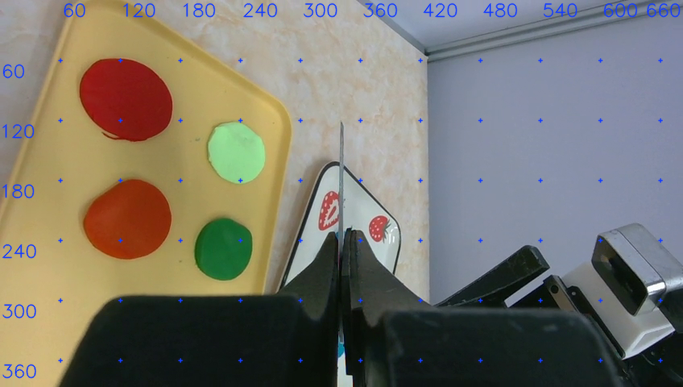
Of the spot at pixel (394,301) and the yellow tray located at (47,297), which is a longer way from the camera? the yellow tray located at (47,297)
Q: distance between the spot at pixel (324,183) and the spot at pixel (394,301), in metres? 0.395m
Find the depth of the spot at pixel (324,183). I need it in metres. 0.469m
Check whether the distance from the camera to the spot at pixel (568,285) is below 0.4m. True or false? true
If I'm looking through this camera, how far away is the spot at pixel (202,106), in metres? 0.318m
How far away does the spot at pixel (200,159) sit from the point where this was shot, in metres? 0.318m
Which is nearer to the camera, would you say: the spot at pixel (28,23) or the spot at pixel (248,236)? the spot at pixel (28,23)
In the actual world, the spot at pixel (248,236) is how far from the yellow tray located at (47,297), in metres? 0.166m
